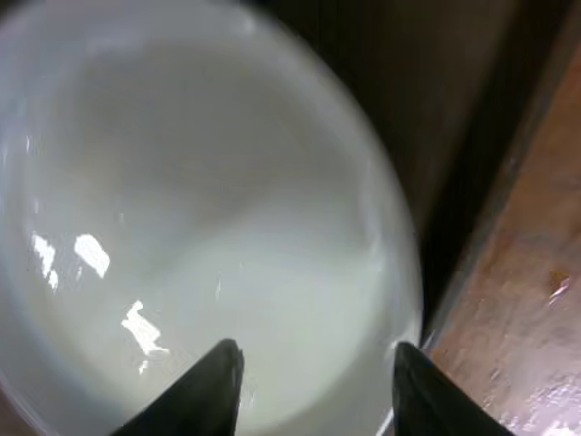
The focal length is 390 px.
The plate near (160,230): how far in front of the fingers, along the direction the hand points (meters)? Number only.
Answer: 0.062
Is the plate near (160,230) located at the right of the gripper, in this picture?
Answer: no
